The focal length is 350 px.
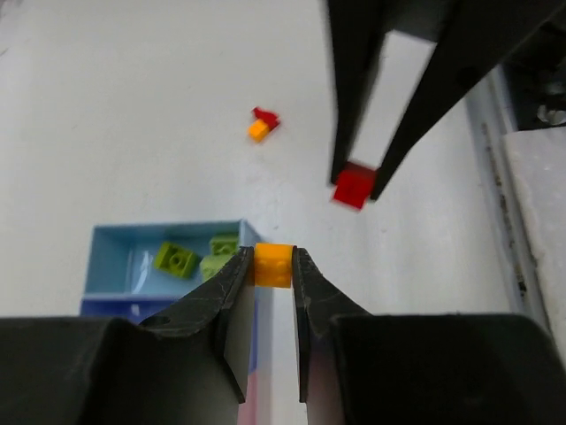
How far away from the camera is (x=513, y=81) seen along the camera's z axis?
0.41 m

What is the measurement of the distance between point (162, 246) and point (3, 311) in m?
0.23

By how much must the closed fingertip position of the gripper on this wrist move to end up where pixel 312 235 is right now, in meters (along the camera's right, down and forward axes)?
(0.037, 0.005, 0.250)

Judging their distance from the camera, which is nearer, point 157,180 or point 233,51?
point 157,180

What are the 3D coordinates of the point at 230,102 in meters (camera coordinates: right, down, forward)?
(-0.074, -0.155, 0.464)

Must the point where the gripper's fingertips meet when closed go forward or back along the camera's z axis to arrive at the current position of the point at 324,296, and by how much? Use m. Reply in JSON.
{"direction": "back", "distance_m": 0.059}

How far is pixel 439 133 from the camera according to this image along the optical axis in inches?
16.22

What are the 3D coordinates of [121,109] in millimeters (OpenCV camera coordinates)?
(-233, -153, 487)

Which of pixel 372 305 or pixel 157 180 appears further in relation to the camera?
pixel 157 180

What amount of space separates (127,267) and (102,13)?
42.0 cm

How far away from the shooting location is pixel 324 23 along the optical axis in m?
0.48

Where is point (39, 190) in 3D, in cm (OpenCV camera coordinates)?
(-33.8, -3.7, 46.9)

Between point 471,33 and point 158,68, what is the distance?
492 mm

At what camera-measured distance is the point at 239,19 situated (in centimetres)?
50.2

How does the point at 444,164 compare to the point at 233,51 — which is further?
the point at 233,51

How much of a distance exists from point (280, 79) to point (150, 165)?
207 mm

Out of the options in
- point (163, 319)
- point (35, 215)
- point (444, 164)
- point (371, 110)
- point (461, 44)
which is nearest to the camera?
point (163, 319)

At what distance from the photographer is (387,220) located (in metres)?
0.39

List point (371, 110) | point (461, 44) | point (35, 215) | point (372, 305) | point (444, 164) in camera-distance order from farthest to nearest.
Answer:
point (35, 215) > point (371, 110) > point (444, 164) > point (372, 305) > point (461, 44)

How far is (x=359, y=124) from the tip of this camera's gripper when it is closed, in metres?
0.07

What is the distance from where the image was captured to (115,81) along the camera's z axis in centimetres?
50.3

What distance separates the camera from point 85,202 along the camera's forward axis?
454 mm

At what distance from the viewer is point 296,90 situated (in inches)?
17.92

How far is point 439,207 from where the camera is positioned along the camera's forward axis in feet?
1.27

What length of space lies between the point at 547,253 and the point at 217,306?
15.69 inches

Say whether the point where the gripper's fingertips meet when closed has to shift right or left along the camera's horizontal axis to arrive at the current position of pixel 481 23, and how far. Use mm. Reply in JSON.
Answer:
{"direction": "right", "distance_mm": 60}

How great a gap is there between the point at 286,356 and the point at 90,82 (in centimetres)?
58.8
